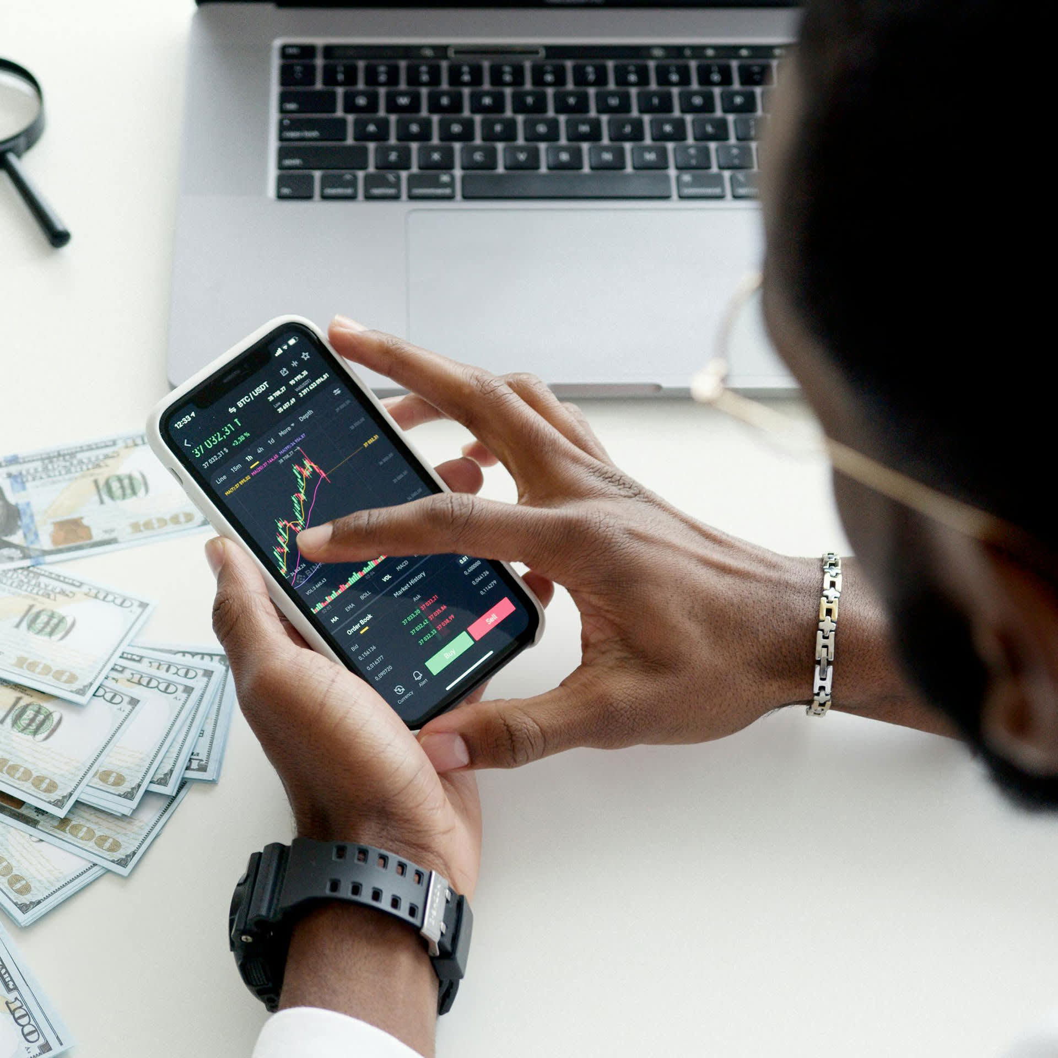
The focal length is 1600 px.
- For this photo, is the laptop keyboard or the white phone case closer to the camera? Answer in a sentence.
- Checking the laptop keyboard against the white phone case, the one with less depth is the white phone case.
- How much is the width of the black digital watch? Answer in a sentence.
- The real width of the black digital watch is roughly 60 mm.
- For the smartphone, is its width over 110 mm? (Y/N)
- N
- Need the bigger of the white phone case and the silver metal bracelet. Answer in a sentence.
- Between the white phone case and the silver metal bracelet, the physically larger object is the white phone case.
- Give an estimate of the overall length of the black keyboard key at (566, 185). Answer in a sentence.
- In real life, the black keyboard key at (566, 185) is about 90 mm long.
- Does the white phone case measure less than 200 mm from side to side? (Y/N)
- Y
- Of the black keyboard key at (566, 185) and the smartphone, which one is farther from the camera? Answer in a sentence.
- Measured from the camera, the farther of the smartphone and the black keyboard key at (566, 185) is the black keyboard key.
